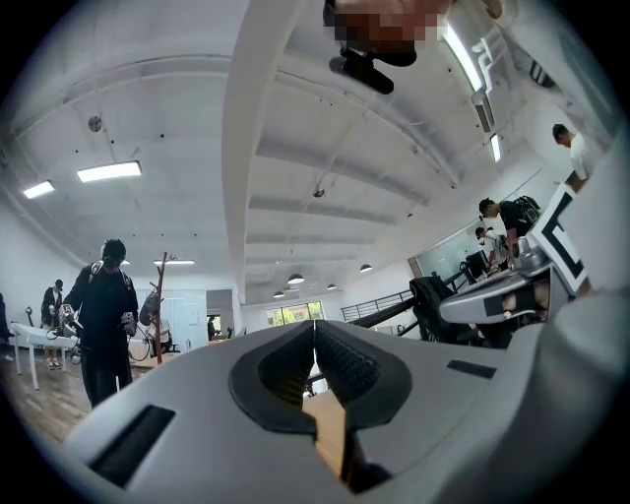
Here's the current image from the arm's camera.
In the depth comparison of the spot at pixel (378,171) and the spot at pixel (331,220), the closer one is the spot at pixel (378,171).
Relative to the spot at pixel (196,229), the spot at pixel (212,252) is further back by 1.21 m.
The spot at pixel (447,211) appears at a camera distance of 4.60 m.
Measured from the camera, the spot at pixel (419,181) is 3.75 m away.
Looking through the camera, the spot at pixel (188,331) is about 3.72 m away.
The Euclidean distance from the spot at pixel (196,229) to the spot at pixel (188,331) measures 3.40 m.
